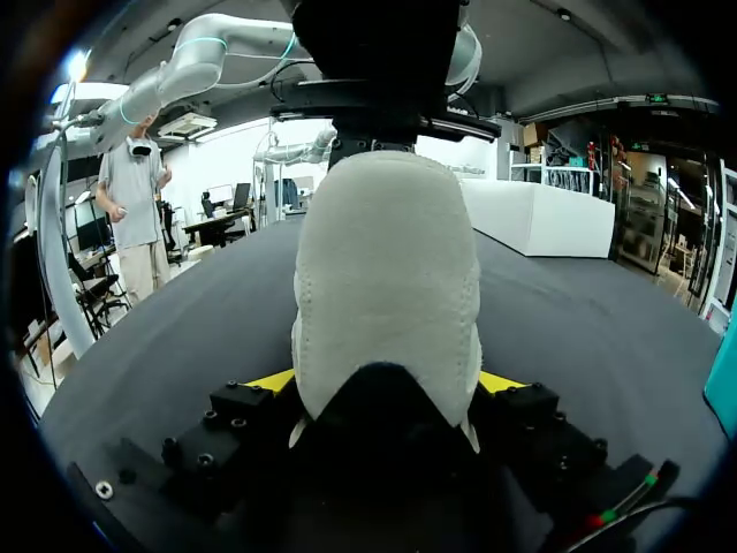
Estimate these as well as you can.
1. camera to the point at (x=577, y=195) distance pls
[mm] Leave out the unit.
353
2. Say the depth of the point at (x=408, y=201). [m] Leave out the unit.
0.062
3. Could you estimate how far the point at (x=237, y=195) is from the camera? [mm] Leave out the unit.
1768
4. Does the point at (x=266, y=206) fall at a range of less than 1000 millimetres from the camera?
nope
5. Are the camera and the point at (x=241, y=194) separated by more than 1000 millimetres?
yep
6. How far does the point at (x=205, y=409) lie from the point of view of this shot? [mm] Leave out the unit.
108
